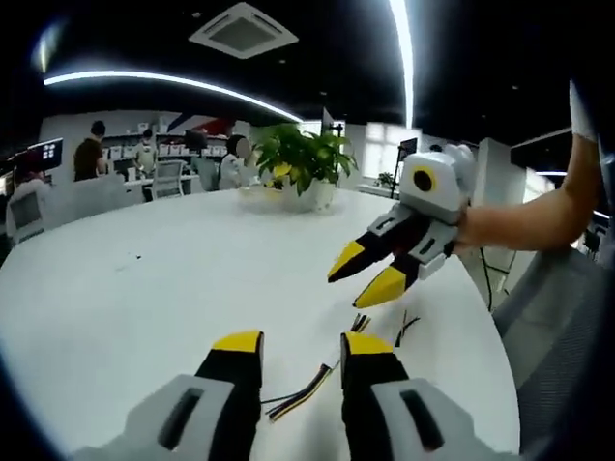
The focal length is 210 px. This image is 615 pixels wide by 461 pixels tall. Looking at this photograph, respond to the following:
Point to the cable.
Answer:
(306, 390)

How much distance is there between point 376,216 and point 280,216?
0.417 metres

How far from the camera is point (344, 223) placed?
640 mm

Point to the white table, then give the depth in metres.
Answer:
[143,288], 0.205 metres

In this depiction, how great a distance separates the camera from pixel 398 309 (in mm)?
238

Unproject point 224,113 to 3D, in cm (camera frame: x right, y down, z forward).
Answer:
(-220.4, -316.8, 452.5)

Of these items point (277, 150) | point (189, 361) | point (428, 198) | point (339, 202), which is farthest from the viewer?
point (339, 202)

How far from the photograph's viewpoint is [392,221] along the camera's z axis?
0.215 meters

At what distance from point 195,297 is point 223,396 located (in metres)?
0.206

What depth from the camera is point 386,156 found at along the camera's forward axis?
4.561 meters

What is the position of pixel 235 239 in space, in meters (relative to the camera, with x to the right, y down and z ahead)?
(-0.156, 0.018, 0.423)

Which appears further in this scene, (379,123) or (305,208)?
(379,123)

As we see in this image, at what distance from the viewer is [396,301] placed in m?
0.257

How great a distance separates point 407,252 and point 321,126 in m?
2.016

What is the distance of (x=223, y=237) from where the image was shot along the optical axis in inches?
16.72

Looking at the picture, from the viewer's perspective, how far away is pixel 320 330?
7.78 inches

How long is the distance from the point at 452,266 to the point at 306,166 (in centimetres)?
52.1

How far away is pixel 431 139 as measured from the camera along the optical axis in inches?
159.54

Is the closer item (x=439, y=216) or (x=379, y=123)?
(x=439, y=216)
